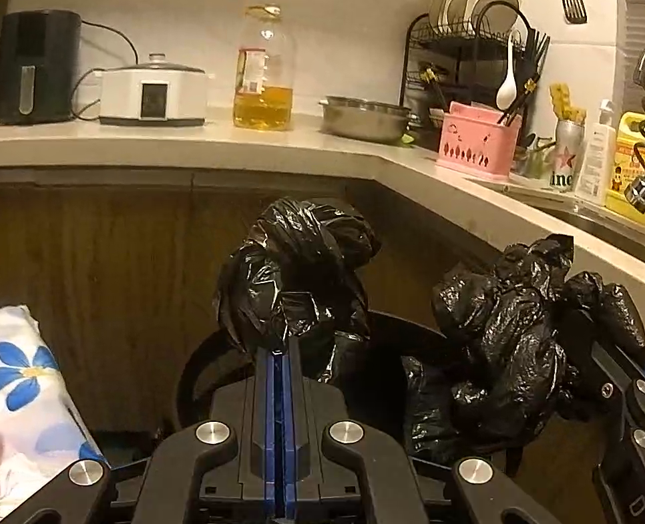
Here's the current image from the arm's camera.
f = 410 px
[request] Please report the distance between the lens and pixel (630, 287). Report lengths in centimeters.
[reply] 28.0
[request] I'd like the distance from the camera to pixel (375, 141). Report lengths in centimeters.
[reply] 111.3
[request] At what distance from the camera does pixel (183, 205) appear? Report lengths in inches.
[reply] 27.9
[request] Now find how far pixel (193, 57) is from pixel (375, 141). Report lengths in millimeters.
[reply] 591
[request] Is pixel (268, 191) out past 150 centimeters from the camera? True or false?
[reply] false
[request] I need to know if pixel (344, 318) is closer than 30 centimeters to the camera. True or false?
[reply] true
